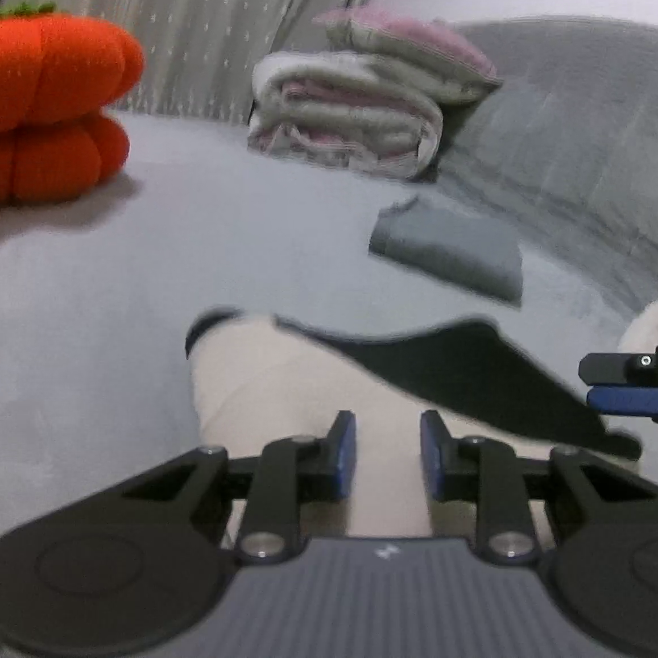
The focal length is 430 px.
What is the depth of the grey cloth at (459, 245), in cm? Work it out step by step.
Physical span ≈ 19.7 cm
Endpoints: (379, 216), (521, 268)
Span in pixels = √((521 - 379)² + (268 - 216)²) = 151 px
Distance from the camera = focal length × physical span / span in pixels = 430 × 19.7 / 151 = 56.1 cm
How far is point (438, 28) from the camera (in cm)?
96.6
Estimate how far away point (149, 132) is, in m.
0.859
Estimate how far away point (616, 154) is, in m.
0.761
